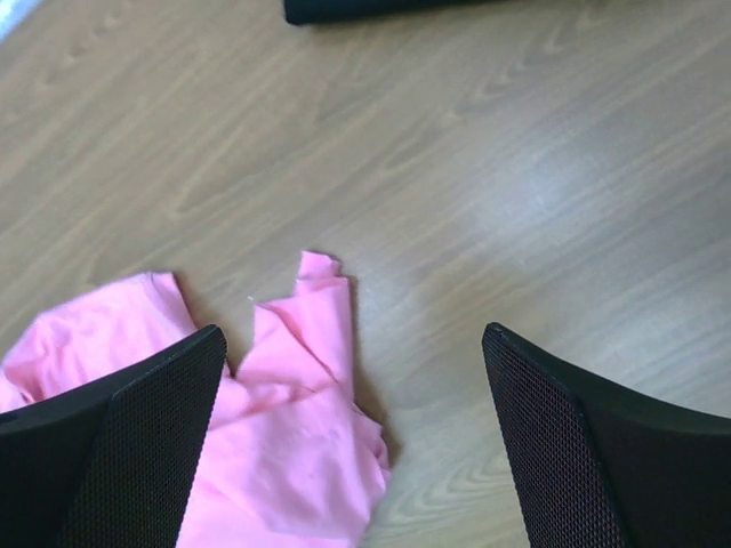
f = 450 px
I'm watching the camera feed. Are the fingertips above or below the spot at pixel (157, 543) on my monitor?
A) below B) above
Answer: B) above
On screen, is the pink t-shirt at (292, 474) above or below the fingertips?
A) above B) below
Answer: B) below
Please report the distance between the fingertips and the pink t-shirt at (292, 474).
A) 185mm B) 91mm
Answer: A) 185mm
